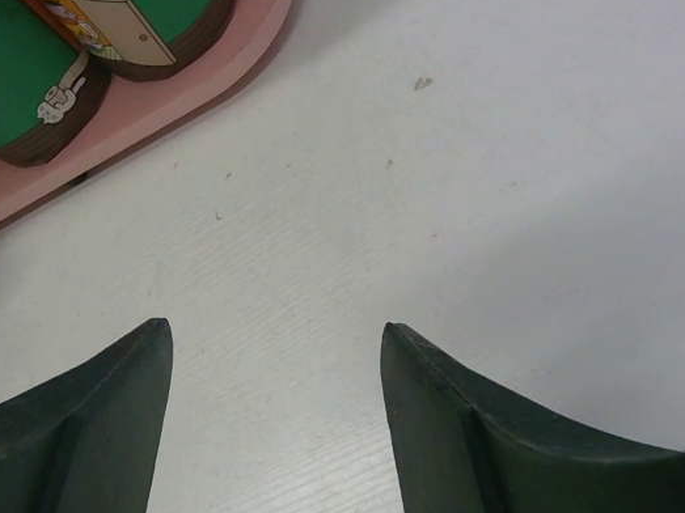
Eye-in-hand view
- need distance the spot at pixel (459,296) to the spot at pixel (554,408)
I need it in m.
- 0.066 meters
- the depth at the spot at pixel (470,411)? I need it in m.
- 0.088 meters
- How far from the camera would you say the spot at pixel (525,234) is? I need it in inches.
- 11.3 inches
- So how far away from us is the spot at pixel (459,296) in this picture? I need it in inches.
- 11.2 inches
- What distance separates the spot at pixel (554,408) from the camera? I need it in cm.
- 25.4 centimeters
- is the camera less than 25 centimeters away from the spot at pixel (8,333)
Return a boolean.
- false
